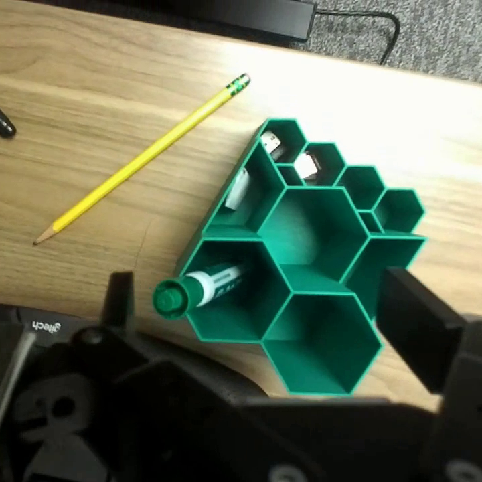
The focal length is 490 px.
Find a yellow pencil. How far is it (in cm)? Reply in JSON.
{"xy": [239, 84], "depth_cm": 32.8}
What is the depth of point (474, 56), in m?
1.029
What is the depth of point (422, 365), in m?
0.143
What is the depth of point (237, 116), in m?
0.333
